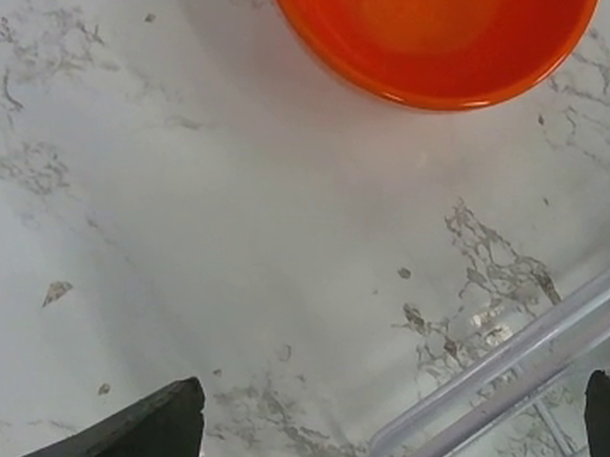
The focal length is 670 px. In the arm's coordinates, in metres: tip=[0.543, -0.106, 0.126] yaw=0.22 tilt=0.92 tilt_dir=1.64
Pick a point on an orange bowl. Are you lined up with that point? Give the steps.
Orange bowl: at (442, 2)
Going straight down, the gripper lands at: (342, 363)
Gap right in the image ~ 0.032 m
Gap up in the image ~ 0.130 m
Image right, in the arm's axes = (cos(yaw), sin(yaw)) = (cos(0.22), sin(0.22)) = (0.976, 0.218)
Image up, in the arm's axes = (-sin(yaw), cos(yaw)) = (-0.218, 0.976)
Move = gap right * image right + gap up * image up = 0.032 * (0.976, 0.218) + 0.130 * (-0.218, 0.976) = (0.003, 0.134) m
Target = tip + move = (0.543, -0.106) + (0.003, 0.134) = (0.546, 0.028) m
Distance to move = sqrt(0.003**2 + 0.134**2) = 0.134 m
Lined up (within 0.02 m)? 0.134 >= 0.02, so no
